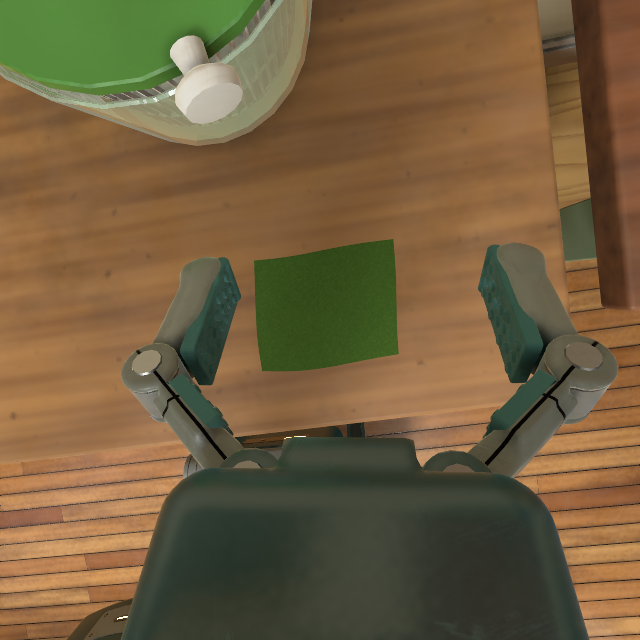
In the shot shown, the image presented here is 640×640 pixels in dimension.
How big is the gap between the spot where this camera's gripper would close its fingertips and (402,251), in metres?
0.208

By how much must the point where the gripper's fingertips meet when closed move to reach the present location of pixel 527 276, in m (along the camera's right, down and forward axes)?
(0.039, 0.004, -0.021)

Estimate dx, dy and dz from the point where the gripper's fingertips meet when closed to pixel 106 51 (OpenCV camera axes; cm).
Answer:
(-10.9, -11.0, 7.3)

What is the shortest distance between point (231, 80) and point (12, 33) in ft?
0.371

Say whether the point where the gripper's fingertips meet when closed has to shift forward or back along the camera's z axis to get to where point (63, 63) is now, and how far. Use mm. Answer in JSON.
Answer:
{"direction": "forward", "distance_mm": 75}

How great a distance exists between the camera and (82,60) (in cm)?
19.3

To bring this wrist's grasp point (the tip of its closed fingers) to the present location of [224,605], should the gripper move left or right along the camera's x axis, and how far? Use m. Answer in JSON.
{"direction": "left", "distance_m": 0.021}

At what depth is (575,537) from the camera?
1.205 metres

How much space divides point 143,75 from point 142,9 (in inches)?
1.13

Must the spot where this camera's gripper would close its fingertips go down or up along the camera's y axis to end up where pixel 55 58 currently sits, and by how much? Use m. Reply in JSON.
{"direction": "up", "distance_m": 0.108}

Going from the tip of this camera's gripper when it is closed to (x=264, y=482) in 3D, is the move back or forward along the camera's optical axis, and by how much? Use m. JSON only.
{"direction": "back", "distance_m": 0.059}

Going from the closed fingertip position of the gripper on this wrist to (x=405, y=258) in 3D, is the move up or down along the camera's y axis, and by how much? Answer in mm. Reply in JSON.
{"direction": "up", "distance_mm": 33}

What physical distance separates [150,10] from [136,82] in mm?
31

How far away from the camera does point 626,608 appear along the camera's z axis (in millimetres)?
1211

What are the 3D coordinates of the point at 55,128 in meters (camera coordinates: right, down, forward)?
(-0.213, -0.154, 0.333)

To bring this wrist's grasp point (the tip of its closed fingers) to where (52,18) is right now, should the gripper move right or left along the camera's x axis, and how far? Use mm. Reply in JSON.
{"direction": "left", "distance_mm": 134}

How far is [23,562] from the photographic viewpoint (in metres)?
1.380

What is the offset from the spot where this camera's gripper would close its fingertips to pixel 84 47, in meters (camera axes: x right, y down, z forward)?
(-0.119, -0.112, 0.074)

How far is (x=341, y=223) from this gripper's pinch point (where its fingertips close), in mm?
209

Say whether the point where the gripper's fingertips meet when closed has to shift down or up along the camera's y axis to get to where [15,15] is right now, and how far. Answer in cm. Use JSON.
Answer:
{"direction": "up", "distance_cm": 12.8}
